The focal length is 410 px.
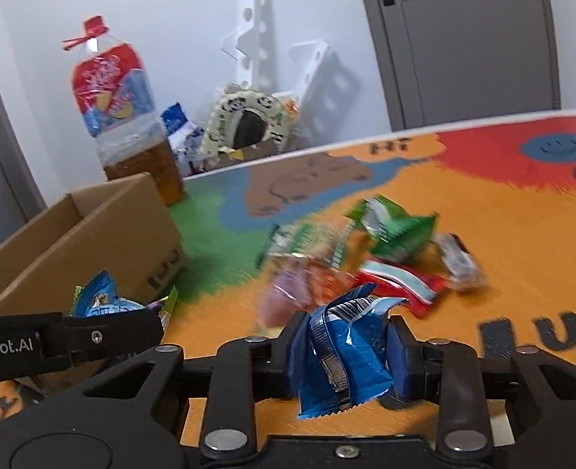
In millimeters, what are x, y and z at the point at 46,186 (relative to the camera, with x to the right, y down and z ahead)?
(-1780, -329, 2597)

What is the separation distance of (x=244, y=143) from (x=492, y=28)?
1267 millimetres

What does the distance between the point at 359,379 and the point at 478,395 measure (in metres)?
0.06

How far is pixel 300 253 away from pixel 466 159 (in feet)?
0.77

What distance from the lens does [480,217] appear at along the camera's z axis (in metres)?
0.32

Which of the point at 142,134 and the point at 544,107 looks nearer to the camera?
the point at 142,134

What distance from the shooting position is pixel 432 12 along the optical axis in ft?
5.15

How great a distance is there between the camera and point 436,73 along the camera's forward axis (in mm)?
1719

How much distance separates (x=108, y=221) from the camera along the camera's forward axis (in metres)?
0.31

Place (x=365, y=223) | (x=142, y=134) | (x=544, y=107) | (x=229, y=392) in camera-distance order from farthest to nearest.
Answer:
(x=544, y=107) → (x=142, y=134) → (x=365, y=223) → (x=229, y=392)

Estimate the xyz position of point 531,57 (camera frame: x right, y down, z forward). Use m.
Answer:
(1.119, -0.836, 1.540)

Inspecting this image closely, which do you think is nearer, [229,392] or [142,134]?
[229,392]

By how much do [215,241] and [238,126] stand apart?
1.41 m

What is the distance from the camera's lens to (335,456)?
55 mm

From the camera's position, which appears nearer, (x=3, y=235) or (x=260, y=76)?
(x=260, y=76)

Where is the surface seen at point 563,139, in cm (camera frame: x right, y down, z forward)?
(31.9, -11.1, 39.1)

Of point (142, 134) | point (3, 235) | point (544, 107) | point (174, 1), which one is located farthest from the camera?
point (3, 235)

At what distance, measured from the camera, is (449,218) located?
33.4cm

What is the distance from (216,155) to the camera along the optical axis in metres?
1.83

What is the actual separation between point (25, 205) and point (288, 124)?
6.950 ft

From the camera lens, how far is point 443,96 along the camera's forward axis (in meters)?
1.77

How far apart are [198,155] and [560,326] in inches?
70.98

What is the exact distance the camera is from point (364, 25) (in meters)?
1.69
